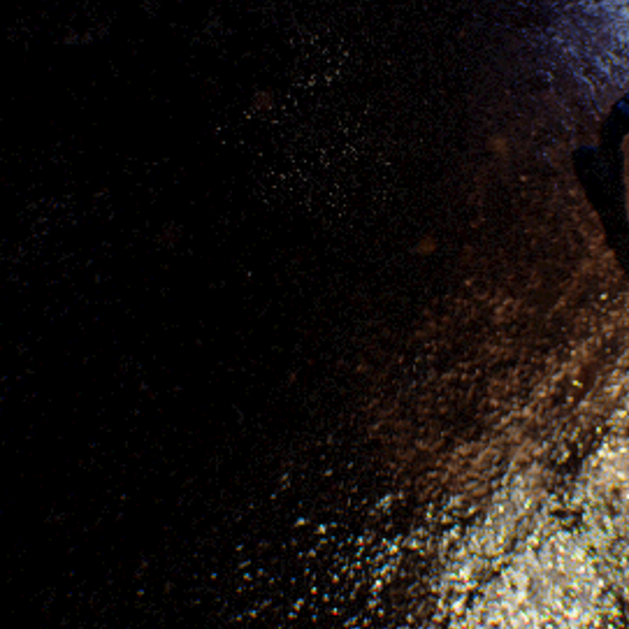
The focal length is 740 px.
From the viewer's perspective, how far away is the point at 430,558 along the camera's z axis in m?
1.88

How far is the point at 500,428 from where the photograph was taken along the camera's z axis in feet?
6.62

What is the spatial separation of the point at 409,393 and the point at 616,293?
2.63ft

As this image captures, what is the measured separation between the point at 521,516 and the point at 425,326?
53 cm

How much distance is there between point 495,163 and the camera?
2.18m

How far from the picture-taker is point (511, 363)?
6.79 feet

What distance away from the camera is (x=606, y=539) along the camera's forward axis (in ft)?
6.81

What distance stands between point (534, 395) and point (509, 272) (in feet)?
1.13

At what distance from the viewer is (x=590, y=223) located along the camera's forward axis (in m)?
2.28

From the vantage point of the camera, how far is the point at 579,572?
6.64 feet

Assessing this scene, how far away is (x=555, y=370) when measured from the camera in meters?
2.12

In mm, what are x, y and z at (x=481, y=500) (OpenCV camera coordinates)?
(428, 448, 1958)

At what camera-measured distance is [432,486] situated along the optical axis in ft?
6.28

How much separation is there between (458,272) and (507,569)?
75 cm

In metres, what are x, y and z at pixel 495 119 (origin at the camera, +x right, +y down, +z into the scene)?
(0.57, -0.61, 2.22)

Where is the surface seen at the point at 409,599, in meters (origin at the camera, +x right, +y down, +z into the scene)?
(0.23, 0.63, 1.84)
